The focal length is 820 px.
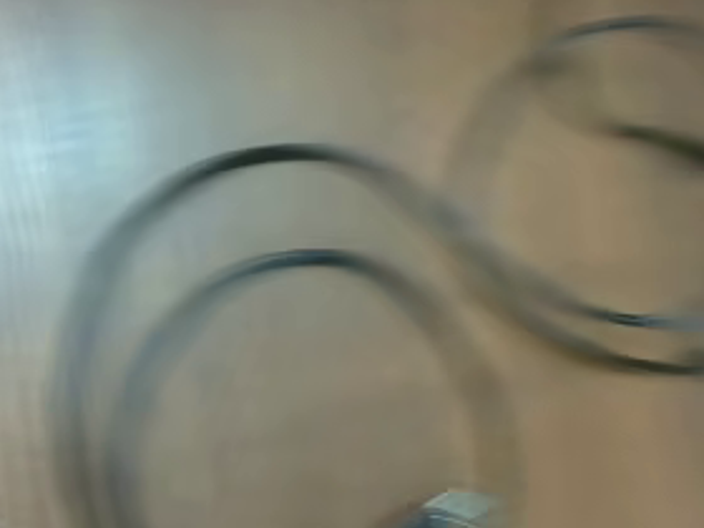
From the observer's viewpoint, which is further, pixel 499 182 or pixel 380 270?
pixel 499 182

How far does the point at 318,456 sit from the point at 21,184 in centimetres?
11.6

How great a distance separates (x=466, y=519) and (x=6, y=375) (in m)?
0.151

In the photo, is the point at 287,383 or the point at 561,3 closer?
the point at 287,383

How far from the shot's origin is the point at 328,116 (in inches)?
10.30

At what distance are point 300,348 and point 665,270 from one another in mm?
151

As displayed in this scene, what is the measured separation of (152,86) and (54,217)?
0.156 ft

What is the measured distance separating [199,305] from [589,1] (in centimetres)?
18.6

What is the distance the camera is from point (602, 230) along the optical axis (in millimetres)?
301

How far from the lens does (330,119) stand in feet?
0.860

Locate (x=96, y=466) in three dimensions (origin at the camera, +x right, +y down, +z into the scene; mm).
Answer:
(-71, 56, 226)

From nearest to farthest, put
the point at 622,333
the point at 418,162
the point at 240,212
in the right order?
the point at 240,212
the point at 418,162
the point at 622,333

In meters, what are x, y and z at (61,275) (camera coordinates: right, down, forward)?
(-0.080, 0.003, 0.227)

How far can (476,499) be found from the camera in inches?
10.65

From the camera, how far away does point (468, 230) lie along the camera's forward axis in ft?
0.915

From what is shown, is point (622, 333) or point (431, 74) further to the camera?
point (622, 333)

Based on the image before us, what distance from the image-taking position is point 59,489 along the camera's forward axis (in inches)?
8.72

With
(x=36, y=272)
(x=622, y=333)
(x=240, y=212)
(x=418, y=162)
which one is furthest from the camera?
(x=622, y=333)

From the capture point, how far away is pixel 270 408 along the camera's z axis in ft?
0.807

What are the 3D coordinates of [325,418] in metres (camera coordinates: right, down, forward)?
(-0.008, 0.048, 0.253)

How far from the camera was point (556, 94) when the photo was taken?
0.298 metres

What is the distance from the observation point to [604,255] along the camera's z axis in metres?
0.300

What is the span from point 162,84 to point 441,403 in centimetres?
13.3
